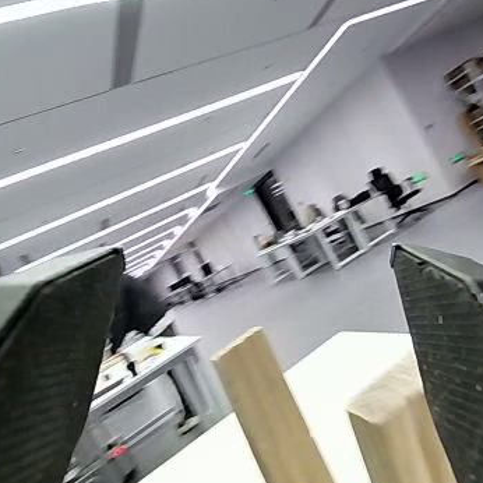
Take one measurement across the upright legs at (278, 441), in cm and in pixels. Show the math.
Actual size: about 3.6 cm
Opposite edges: (252, 454), (308, 428)
Size in the image = sqrt((308 - 252)^2 + (454 - 428)^2) = 62 px
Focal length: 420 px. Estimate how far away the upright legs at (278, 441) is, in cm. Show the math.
Depth = focal length * actual size / size in the image = 420 * 3.6 / 62 = 24.4 cm
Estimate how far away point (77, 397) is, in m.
0.079
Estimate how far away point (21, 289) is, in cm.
6.8
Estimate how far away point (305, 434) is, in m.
0.252
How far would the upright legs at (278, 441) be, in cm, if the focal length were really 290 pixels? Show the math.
Depth = focal length * actual size / size in the image = 290 * 3.6 / 62 = 16.8 cm
